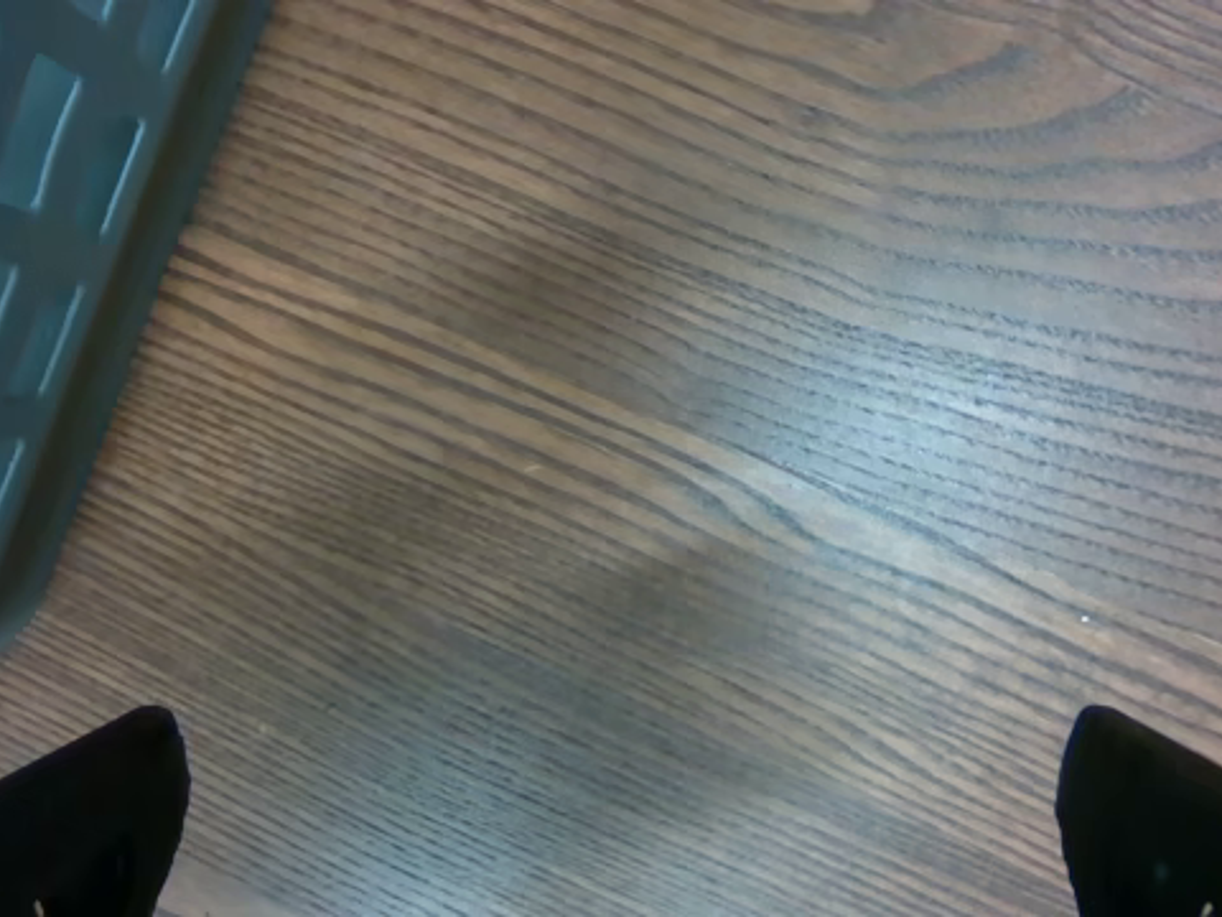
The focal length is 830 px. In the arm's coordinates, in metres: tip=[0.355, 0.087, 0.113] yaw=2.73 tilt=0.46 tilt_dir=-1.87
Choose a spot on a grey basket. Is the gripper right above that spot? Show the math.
Grey basket: at (8, 118)
Where the gripper would land: (633, 591)
Offset right in the image ≈ -0.103 m
Offset up in the image ≈ 0.090 m
Image right, in the arm's axes = (cos(yaw), sin(yaw)) = (cos(2.73), sin(2.73)) = (-0.916, 0.400)
Image up, in the arm's axes = (-sin(yaw), cos(yaw)) = (-0.400, -0.916)
Move = offset right × image right + offset up × image up = -0.103 × (-0.916, 0.400) + 0.090 × (-0.400, -0.916) = (0.058, -0.124) m
Goal = tip + move = (0.355, 0.087) + (0.058, -0.124) = (0.413, -0.037) m
Length of the move = √(0.058² + (-0.124)²) = 0.137 m
Lined up (within 0.02 m)? 0.137 ≥ 0.02, so no
